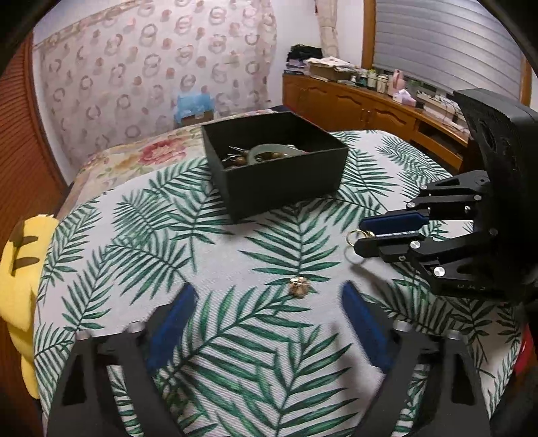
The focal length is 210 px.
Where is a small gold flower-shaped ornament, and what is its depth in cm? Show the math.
Position in the image: (298, 286)
Edge pixels: (299, 276), (299, 298)
Span in the image = 298 - 276 = 22 px
Real span: about 1.6 cm
Distance = focal length * real span / span in the image = 210 * 1.6 / 22 = 15.3 cm
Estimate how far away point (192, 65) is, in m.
1.348
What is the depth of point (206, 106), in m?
1.607
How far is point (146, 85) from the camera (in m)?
1.256
